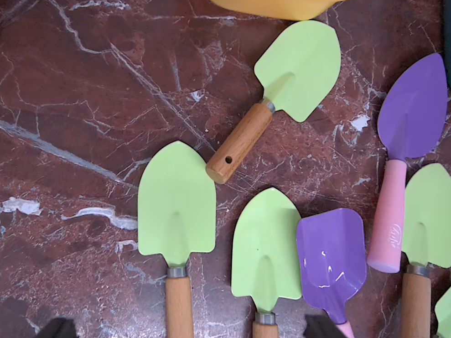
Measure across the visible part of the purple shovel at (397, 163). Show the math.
Physical size ≈ 21.0 cm
Opposite edges: (367, 262), (432, 54)
Size in the image = √((432 − 367)² + (262 − 54)²) = 218 px
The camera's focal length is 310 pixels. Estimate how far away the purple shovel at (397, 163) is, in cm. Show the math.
Depth = focal length × physical size / size in the image = 310 × 21.0 / 218 = 29.9 cm
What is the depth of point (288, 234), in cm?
29.8
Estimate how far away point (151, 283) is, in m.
0.28
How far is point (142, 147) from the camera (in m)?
0.29
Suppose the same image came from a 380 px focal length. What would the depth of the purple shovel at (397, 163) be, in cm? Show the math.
Depth = focal length × physical size / size in the image = 380 × 21.0 / 218 = 36.6 cm
